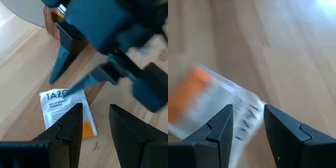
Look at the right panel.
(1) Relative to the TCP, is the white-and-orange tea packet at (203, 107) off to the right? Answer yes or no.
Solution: no
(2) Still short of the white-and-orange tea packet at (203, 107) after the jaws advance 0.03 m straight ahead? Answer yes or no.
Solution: no
